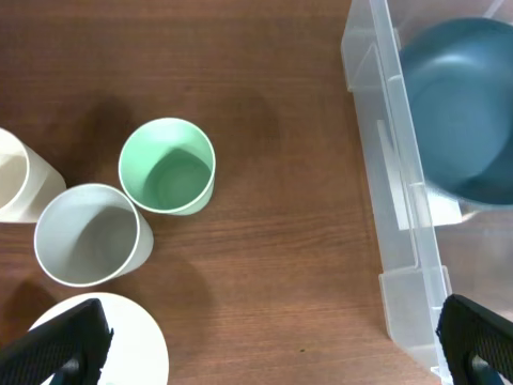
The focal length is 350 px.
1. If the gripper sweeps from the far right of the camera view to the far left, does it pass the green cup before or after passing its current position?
After.
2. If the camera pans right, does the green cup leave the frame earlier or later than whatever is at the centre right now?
Earlier.
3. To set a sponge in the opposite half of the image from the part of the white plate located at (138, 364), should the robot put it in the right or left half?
Right.
